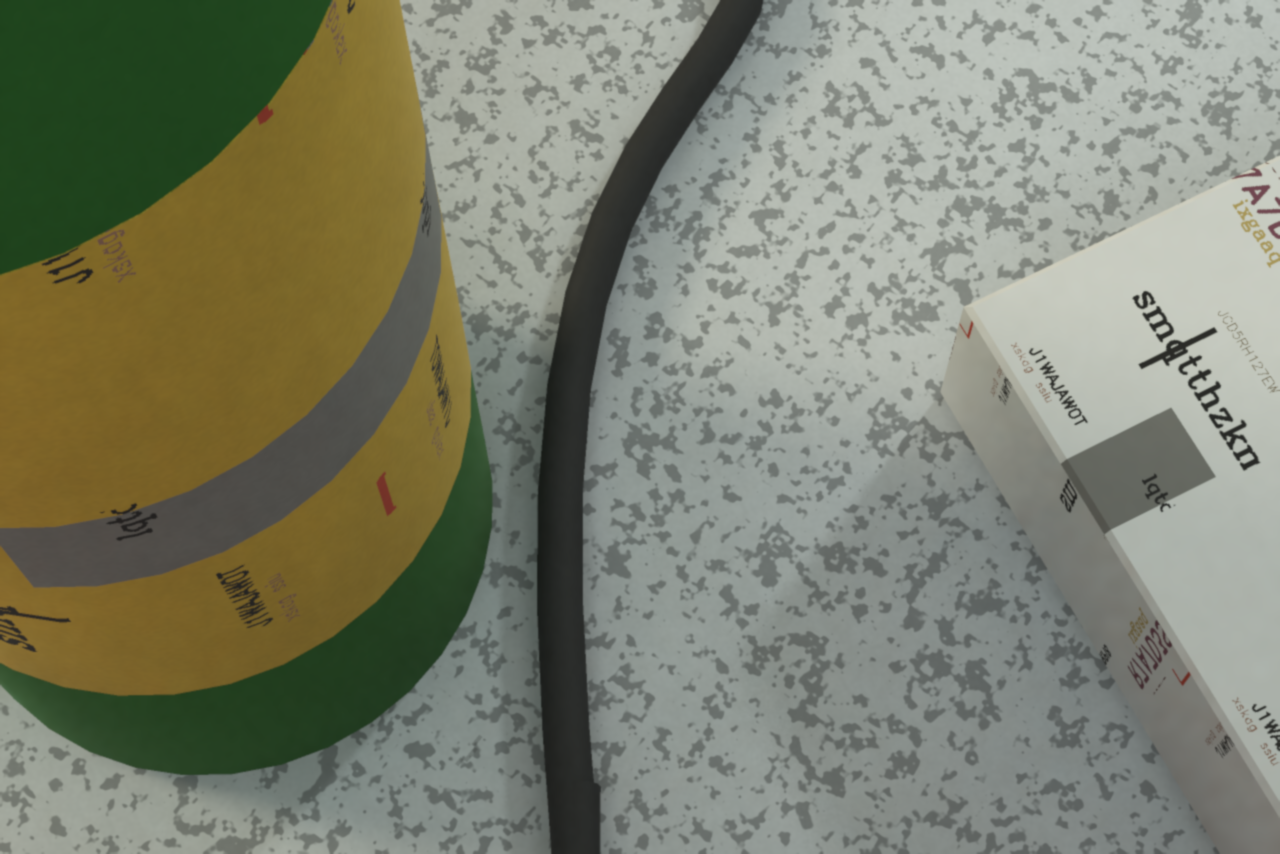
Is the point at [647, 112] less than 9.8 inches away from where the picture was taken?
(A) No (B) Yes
A

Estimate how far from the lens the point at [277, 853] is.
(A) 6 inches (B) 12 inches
B

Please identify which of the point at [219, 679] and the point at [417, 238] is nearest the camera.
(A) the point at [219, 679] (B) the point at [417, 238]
B

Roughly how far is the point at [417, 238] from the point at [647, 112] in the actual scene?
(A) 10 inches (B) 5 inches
B

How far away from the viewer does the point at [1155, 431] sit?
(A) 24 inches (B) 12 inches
B

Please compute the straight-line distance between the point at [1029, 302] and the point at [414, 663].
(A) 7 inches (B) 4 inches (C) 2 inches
B

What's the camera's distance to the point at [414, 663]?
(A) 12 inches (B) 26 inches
A

